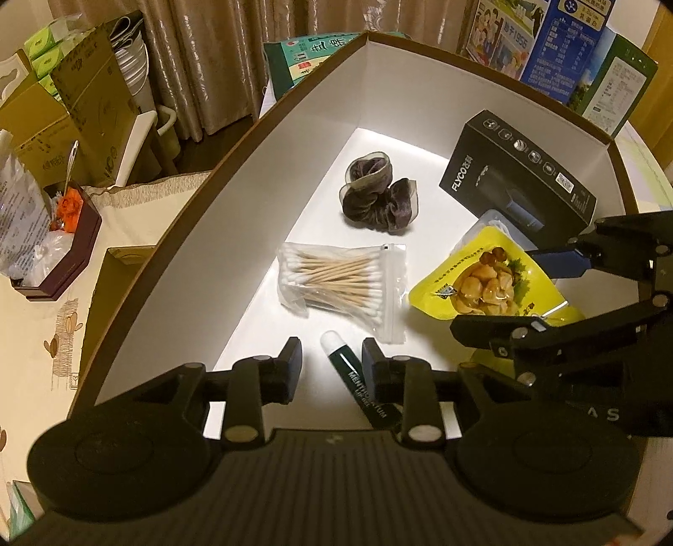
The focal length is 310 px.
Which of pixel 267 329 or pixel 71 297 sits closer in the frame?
pixel 267 329

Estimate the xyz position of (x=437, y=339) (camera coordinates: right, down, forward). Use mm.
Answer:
(76, 53, 214)

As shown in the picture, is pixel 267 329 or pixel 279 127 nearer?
pixel 279 127

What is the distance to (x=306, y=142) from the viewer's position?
20.4cm

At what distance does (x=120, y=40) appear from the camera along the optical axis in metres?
0.65

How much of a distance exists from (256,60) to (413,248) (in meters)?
1.29

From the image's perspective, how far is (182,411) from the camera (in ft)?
0.21

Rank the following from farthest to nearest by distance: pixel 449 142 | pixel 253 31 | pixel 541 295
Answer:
pixel 253 31, pixel 449 142, pixel 541 295

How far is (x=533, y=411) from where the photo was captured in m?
0.06

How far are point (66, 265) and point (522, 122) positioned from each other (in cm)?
80.1

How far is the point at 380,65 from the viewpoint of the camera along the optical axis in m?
0.24

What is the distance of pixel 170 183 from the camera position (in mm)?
625

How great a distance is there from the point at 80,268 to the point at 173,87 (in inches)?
38.46

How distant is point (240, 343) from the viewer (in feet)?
0.69

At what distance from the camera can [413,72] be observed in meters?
0.23

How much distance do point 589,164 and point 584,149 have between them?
0.052 ft

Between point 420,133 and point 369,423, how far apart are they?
0.26 m

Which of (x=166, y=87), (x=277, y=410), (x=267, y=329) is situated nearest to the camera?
(x=277, y=410)

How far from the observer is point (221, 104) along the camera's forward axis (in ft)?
4.16

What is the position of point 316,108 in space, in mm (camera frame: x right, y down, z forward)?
(-11, -110, 195)

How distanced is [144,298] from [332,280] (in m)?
0.12

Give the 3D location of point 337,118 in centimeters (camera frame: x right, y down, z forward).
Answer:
(0.4, -12.6, 24.3)

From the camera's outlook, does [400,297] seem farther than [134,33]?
No
